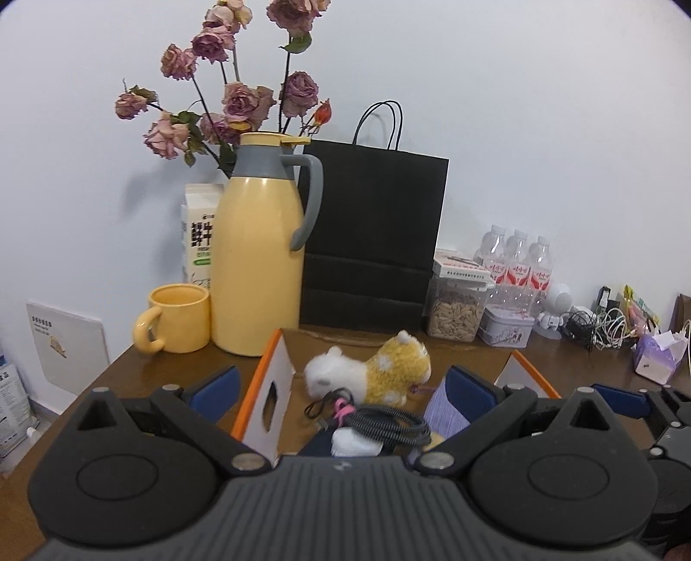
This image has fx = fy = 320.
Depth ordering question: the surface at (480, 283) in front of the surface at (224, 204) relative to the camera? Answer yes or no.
No.
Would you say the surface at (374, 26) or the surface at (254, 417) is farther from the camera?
The surface at (374, 26).
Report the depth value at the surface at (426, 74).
55.0cm.
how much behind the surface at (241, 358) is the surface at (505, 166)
16.7cm.
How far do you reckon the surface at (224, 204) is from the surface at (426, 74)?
49.6cm.
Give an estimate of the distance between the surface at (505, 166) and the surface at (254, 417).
67.1cm.
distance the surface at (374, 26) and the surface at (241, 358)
69.4cm.
